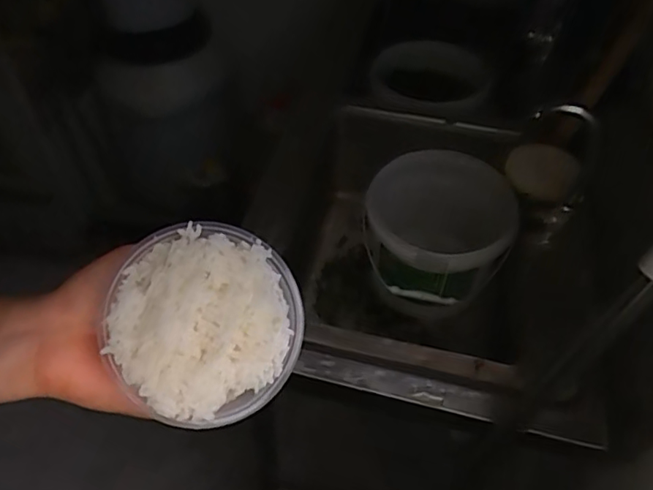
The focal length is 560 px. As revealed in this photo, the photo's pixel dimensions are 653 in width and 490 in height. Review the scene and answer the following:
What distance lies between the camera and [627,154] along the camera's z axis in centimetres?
67.1

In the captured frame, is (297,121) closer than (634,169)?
No

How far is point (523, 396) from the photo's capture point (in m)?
0.62

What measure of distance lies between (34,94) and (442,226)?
1.06 m

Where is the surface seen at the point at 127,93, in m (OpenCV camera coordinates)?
(-0.528, -0.400, 1.468)

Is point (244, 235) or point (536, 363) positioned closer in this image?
point (244, 235)

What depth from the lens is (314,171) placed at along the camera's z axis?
147.9 cm

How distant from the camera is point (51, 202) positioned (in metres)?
1.63

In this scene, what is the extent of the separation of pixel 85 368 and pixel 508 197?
2.467ft

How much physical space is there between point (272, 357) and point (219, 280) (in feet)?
0.17

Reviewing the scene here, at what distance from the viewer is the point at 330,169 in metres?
1.44

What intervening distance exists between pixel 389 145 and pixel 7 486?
1207 mm

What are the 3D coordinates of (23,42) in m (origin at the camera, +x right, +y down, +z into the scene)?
(-0.713, -0.478, 1.294)

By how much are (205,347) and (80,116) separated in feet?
4.32

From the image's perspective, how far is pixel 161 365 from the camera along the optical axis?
0.943 ft

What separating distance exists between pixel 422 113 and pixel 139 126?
32.95 inches

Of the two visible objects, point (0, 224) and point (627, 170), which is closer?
point (627, 170)

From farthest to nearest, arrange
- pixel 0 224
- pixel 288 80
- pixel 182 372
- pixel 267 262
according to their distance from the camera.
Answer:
pixel 0 224 → pixel 288 80 → pixel 267 262 → pixel 182 372

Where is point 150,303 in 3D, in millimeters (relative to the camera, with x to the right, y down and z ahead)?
(-94, 31, 297)

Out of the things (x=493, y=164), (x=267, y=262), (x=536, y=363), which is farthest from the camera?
(x=493, y=164)

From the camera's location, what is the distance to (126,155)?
1.49 m

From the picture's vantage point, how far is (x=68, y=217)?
1653 mm

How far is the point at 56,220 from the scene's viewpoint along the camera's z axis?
1672 mm
